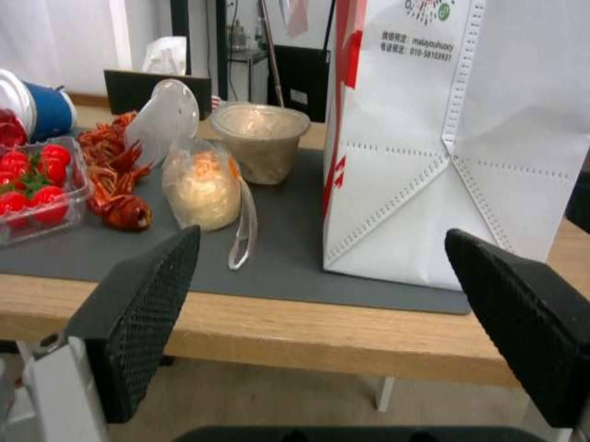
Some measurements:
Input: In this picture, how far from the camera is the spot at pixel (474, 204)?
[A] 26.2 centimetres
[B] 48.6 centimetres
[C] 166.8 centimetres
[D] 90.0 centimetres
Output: A
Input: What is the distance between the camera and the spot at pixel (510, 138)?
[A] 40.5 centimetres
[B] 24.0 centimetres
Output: B
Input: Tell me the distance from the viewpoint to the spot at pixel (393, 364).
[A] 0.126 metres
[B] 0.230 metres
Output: B
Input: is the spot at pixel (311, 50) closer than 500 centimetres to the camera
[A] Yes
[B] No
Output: A
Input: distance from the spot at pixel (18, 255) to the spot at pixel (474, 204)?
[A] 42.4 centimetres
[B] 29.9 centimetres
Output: A
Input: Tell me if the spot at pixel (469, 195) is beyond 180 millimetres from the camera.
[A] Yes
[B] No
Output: A
